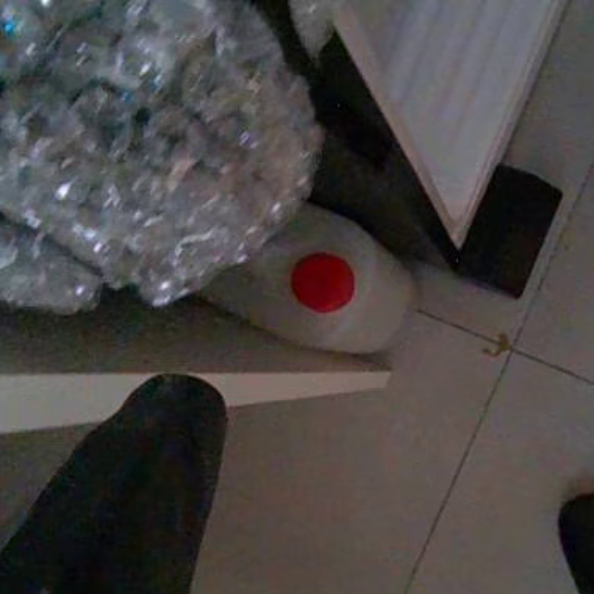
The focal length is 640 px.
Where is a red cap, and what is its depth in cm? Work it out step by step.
Location: (322, 280)
Edges: (289, 282), (355, 282)
Size in the image = 355 - 289 = 66 px
True size ≈ 5.1 cm
Depth = focal length × true size / size in the image = 640 × 5.1 / 66 = 49.5 cm
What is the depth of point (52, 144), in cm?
12.8
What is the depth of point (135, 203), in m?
0.149
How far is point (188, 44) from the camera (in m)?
0.133
